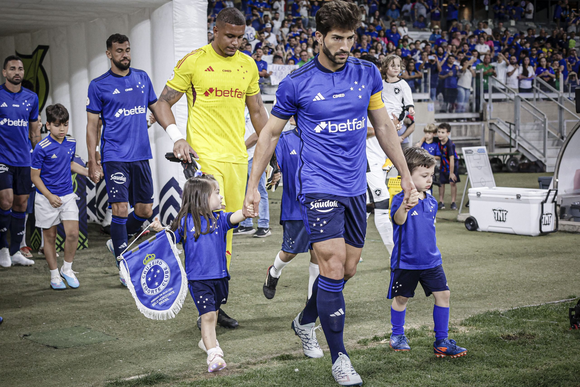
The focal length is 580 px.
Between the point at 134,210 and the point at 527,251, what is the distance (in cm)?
475

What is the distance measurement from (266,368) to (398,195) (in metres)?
1.38

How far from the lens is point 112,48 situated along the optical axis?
227 inches

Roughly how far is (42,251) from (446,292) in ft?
19.6

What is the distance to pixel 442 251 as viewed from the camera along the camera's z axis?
7.25 metres

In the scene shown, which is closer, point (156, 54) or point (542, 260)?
point (542, 260)

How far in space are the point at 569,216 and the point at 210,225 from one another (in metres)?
6.89

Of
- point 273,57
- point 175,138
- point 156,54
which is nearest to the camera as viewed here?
point 175,138

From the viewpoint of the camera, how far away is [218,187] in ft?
13.0

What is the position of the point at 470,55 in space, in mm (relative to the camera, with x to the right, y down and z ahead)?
(6698, -5115, 21422)

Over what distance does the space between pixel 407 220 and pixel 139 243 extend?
5.24 meters

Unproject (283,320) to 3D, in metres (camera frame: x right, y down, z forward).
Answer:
(-0.05, 1.02, 4.66)

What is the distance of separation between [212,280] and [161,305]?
1.19 feet

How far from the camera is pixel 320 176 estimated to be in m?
3.38

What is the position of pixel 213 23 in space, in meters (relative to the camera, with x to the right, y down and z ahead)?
(-2.24, -4.97, 16.89)

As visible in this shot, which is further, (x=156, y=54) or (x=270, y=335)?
(x=156, y=54)

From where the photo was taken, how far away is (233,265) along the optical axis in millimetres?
6703

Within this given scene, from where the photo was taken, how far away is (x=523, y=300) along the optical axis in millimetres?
4988

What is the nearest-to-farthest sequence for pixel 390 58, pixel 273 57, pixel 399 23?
pixel 390 58 < pixel 273 57 < pixel 399 23

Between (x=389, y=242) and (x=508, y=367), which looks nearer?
(x=508, y=367)

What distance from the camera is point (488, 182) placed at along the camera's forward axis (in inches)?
405

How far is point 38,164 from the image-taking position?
5977mm

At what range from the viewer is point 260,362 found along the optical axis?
3707 mm
